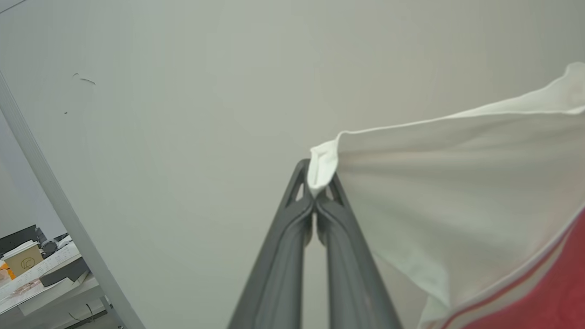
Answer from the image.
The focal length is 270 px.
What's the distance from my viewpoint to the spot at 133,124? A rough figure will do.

38 cm

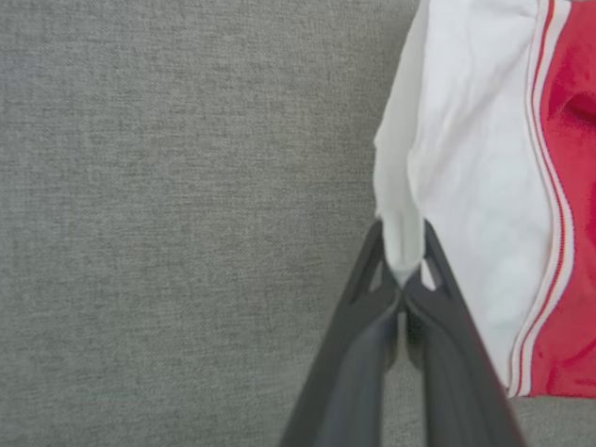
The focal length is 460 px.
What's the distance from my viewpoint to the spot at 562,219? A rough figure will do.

16 cm

